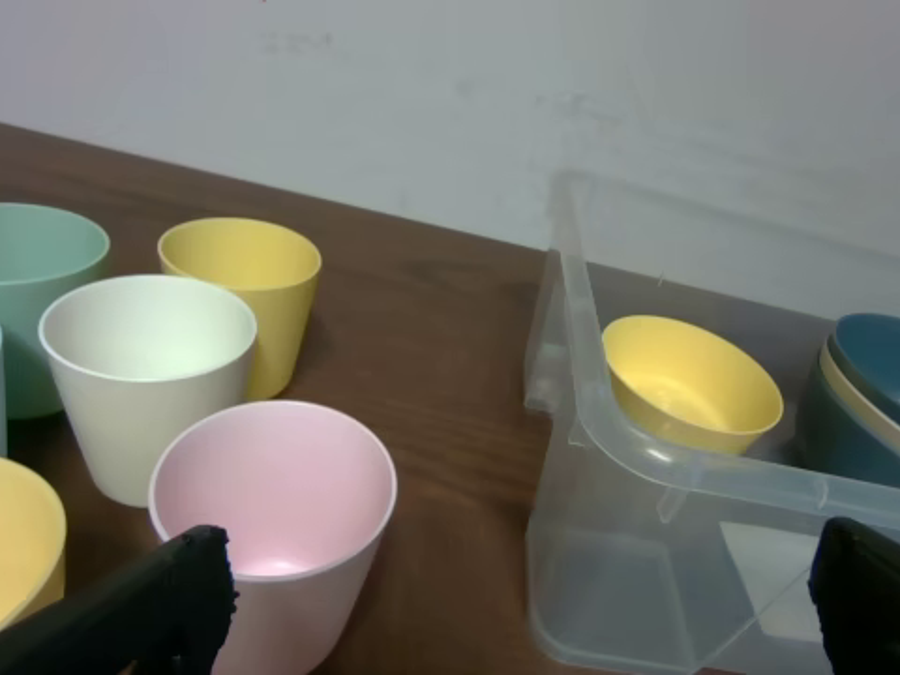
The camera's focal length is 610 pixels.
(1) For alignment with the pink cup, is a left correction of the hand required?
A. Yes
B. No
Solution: A. Yes
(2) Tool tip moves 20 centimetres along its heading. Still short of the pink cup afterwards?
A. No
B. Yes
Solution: A. No
